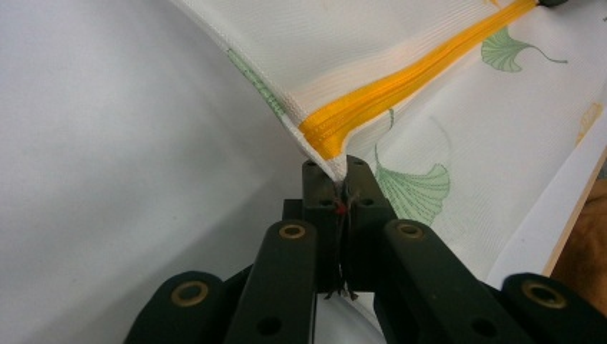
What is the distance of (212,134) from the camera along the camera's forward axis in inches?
4.53

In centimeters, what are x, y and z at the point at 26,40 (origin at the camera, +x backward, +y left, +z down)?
(-11.5, 10.3, -4.9)

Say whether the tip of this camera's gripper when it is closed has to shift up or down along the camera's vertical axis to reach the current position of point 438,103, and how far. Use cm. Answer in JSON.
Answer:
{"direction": "up", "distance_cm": 4.0}

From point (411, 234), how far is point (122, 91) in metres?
0.116

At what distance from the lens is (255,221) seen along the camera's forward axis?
117 mm

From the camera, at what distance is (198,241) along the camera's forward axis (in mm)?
110

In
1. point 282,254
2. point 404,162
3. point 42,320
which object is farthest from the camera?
point 404,162

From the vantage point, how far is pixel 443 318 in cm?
4.6

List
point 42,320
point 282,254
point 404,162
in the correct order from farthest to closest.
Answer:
point 404,162 → point 42,320 → point 282,254

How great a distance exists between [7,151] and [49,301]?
0.050 metres

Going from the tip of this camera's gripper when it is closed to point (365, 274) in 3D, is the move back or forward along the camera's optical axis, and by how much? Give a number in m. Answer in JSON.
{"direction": "back", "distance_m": 0.035}

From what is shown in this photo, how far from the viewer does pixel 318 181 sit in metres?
0.089

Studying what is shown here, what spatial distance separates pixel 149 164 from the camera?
114 mm

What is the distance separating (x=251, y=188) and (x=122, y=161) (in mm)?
47

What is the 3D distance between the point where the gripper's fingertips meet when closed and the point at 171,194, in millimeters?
58

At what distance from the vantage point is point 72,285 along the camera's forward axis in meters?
0.095

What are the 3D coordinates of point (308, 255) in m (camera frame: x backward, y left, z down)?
(-0.062, -0.001, 0.017)

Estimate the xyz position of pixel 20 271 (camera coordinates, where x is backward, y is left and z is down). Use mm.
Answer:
(-92, 85, 30)

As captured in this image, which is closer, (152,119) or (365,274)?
(365,274)

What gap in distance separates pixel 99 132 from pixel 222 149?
44 mm

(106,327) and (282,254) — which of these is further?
(106,327)

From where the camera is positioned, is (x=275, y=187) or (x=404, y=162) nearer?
(x=275, y=187)

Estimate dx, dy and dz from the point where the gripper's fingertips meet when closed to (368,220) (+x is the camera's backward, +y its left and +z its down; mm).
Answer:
(37, -6, 10)

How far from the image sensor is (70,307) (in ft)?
0.305

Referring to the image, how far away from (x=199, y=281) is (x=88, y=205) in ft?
0.229

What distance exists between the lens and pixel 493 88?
194 millimetres

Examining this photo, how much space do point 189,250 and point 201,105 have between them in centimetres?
5.3
